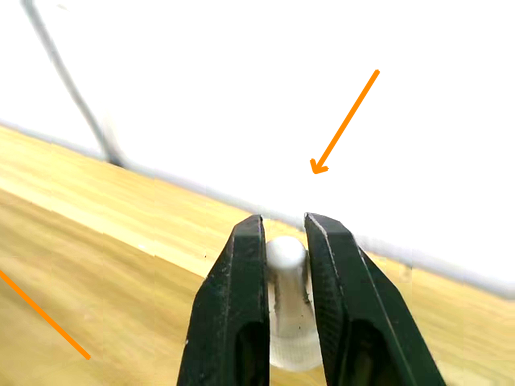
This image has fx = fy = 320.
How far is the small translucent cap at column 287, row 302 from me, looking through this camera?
~92 mm
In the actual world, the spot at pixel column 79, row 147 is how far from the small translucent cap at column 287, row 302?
~262 mm
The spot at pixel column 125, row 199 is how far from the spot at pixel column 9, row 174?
~110 mm
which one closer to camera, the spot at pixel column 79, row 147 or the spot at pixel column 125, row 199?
the spot at pixel column 125, row 199
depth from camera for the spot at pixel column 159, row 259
~185 mm
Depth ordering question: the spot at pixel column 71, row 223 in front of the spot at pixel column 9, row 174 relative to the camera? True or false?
true
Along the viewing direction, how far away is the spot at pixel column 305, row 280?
~90 mm
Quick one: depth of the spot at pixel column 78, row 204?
~220 mm
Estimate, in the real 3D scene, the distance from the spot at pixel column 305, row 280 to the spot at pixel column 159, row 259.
~120 mm
